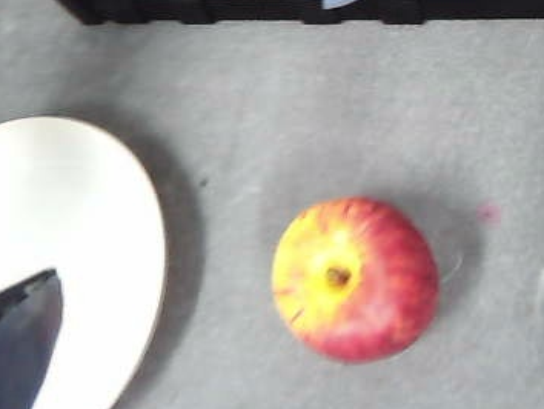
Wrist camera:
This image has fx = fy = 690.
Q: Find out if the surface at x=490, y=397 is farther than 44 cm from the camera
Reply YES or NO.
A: NO
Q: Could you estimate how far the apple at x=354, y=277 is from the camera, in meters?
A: 0.291
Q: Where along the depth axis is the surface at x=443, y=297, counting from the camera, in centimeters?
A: 33.5
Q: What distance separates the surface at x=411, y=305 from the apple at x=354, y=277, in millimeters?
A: 26
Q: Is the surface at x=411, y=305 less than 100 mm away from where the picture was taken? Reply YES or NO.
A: NO
